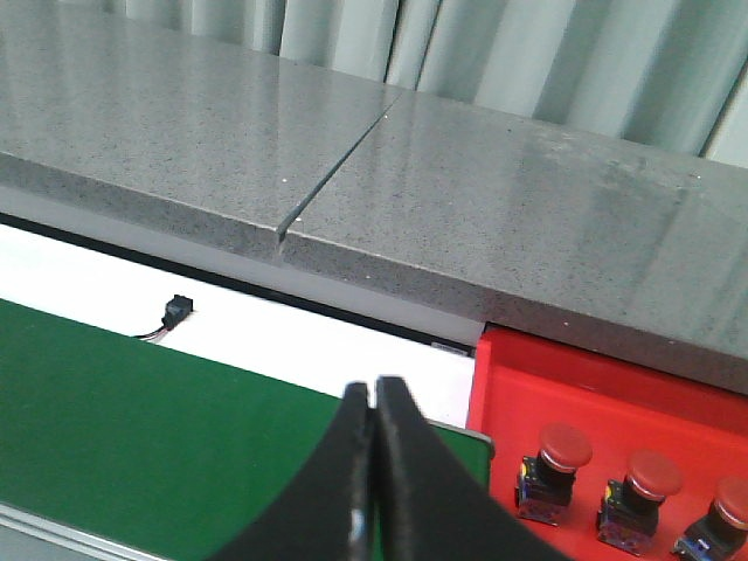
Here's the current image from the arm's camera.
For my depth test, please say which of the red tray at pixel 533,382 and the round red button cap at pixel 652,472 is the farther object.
the red tray

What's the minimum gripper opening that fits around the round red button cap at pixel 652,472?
0.037 meters

